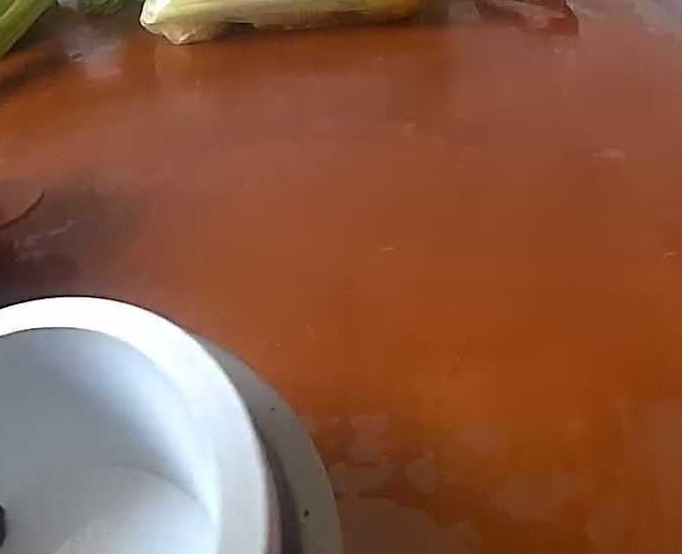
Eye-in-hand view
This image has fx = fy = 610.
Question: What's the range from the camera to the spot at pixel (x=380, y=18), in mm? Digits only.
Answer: 440

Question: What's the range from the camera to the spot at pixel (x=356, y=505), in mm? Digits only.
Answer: 157

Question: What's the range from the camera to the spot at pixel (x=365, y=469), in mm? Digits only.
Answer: 166

